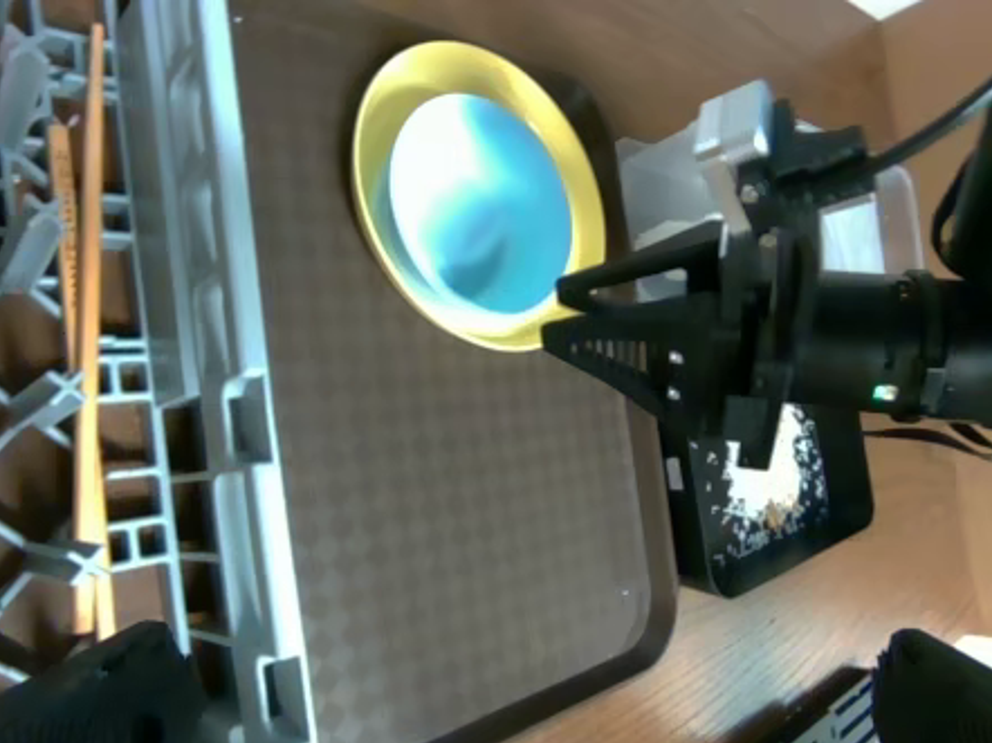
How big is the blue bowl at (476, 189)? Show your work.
True size ~ 12.3 cm
Edge pixels: (480, 97), (480, 310)
Apparent size = 310 - 97 = 213 px
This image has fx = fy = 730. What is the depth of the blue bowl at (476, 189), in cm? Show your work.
Depth = focal length * true size / apparent size = 730 * 12.3 / 213 = 42.2 cm
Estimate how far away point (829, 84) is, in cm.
82.4
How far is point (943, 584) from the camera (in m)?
0.858
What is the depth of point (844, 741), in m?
0.590
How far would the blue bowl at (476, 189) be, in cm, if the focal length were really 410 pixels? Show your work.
Depth = focal length * true size / apparent size = 410 * 12.3 / 213 = 23.7 cm
